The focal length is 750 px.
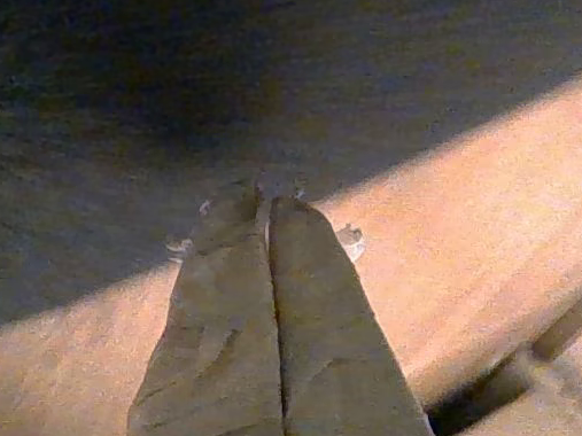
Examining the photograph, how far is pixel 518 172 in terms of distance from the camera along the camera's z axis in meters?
1.170

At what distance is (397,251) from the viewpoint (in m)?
1.030

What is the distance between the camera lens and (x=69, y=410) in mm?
678

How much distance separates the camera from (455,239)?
118.5 centimetres

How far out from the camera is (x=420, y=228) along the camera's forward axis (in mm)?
1039

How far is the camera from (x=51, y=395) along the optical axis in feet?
2.077
